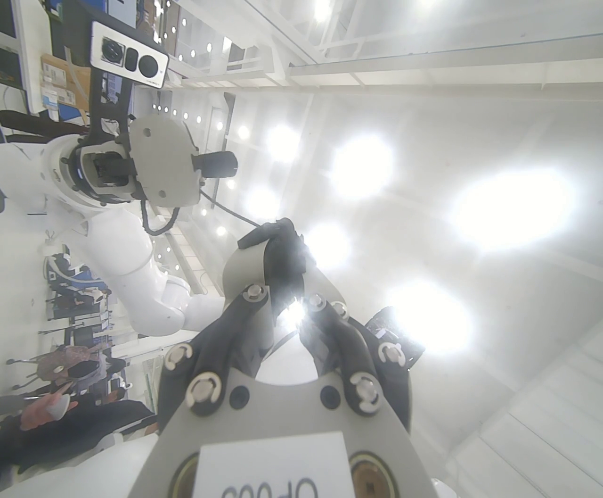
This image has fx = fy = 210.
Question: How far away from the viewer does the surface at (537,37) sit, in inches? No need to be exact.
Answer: 110 in

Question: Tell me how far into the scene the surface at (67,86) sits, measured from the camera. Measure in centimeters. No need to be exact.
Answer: 119 cm

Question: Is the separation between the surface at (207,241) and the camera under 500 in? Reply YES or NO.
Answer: YES

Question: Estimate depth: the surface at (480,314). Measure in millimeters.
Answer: 3638 mm

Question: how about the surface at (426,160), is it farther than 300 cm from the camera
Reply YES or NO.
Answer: YES

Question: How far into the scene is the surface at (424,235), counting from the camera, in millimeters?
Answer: 3909 mm

